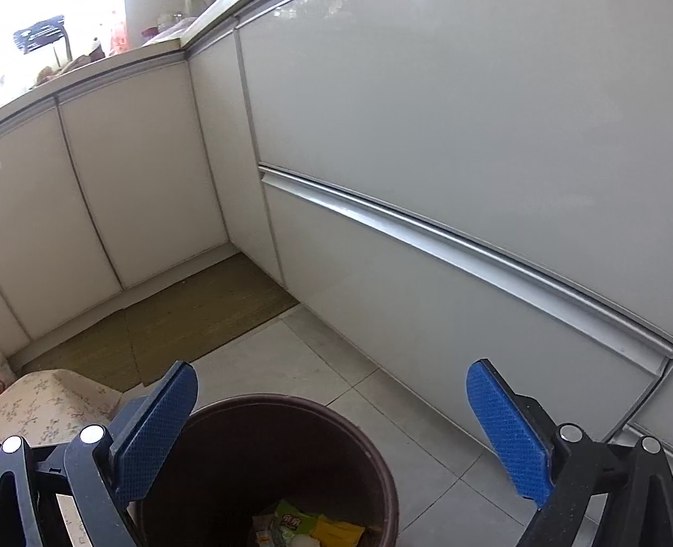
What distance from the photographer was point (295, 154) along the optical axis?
51.5 cm

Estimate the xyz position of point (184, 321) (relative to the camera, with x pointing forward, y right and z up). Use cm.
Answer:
(89.5, -44.5, -14.1)

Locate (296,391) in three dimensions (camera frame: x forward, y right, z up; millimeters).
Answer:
(677, -84, -252)

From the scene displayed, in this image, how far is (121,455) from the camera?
0.06m

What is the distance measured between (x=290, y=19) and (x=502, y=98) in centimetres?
33.2

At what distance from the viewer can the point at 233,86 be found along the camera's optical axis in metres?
0.59

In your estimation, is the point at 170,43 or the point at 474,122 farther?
the point at 170,43

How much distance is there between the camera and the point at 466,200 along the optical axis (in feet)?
0.98

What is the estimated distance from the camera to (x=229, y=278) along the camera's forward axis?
104.7cm

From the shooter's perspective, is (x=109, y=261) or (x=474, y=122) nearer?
(x=474, y=122)

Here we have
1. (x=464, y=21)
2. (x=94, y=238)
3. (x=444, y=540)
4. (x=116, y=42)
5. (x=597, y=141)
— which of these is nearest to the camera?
(x=597, y=141)

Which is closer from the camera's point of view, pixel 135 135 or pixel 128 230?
pixel 135 135

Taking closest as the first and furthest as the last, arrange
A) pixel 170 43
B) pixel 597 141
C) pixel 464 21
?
pixel 597 141 → pixel 464 21 → pixel 170 43

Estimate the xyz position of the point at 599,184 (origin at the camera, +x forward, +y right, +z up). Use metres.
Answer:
(0.184, 0.196, 0.066)

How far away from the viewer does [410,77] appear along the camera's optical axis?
11.09 inches

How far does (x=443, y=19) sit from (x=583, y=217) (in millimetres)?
207

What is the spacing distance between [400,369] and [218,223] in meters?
0.78

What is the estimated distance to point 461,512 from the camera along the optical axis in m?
0.41

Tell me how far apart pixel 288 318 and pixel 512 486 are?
2.192 ft

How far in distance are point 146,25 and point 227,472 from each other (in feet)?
5.24

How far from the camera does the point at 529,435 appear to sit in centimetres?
6.5

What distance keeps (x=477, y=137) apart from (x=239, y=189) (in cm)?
66.8

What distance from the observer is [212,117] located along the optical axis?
0.76 metres
